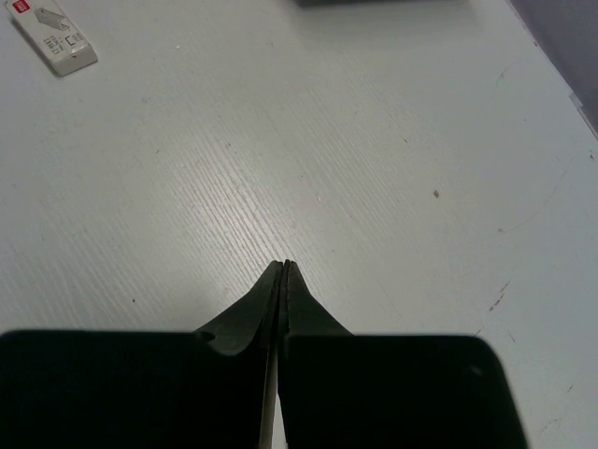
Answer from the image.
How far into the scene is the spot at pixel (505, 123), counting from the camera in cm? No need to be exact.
Approx. 37 cm
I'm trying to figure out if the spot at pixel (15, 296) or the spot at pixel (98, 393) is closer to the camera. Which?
The spot at pixel (98, 393)
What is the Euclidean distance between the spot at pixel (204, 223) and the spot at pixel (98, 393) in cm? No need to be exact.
Approx. 25 cm
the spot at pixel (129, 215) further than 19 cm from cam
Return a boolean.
True
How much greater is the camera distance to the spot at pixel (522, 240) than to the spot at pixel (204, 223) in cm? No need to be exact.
Approx. 7 cm
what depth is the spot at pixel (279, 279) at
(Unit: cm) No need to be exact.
Approx. 12 cm
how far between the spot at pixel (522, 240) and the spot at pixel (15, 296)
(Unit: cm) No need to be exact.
Approx. 41 cm
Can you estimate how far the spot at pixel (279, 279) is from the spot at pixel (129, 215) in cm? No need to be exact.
Approx. 18 cm
